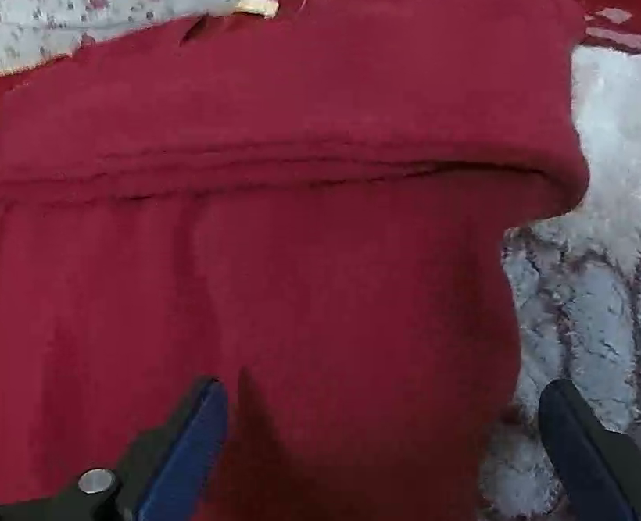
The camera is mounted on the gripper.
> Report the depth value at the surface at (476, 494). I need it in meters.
Around 0.114 meters
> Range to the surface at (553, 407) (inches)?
Around 3.8 inches
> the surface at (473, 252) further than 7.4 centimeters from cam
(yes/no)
Yes
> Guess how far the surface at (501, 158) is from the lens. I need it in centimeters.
Around 13.6 centimeters
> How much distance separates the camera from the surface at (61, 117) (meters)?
Around 0.245 meters
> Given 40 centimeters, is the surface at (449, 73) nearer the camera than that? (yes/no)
Yes
